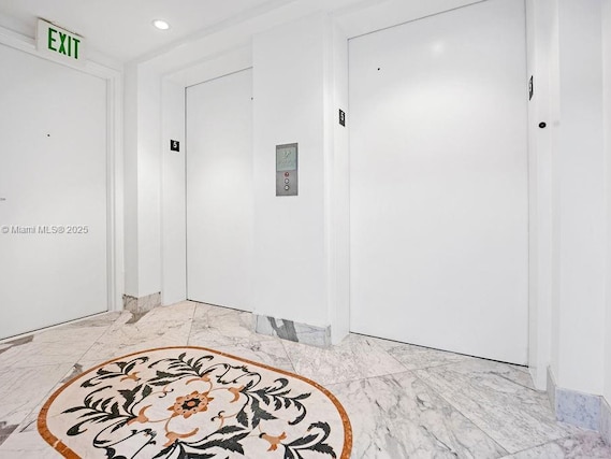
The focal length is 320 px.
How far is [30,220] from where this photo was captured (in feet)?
8.28

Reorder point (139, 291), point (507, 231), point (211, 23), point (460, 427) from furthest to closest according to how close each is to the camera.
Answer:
point (139, 291)
point (211, 23)
point (507, 231)
point (460, 427)

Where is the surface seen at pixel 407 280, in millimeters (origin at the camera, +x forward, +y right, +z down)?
(2372, 743, 371)

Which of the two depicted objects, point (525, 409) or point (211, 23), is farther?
point (211, 23)

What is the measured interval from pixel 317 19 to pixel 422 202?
1.50 metres

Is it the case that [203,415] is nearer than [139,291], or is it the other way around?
[203,415]

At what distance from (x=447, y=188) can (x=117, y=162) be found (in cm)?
300

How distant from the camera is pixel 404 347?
231cm

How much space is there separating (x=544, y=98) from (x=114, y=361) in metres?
2.94

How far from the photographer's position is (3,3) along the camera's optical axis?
2203mm

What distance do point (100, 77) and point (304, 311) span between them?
9.60 ft

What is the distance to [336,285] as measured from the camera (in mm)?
2355

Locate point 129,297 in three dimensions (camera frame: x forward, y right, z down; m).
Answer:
(3.12, -1.78, 0.68)

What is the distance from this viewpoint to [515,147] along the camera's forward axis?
2.06 m

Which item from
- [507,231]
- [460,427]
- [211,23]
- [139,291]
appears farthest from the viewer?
[139,291]

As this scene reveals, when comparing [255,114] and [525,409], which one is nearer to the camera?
[525,409]

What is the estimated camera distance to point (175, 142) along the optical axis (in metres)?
3.35

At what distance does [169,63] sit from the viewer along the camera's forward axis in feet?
9.96

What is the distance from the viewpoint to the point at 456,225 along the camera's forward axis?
7.26 feet

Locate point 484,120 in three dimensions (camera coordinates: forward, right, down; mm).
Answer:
(2118, 1157, -703)

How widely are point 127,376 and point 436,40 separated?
296cm

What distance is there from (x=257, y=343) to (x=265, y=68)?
212 centimetres

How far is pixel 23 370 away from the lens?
1.91 meters
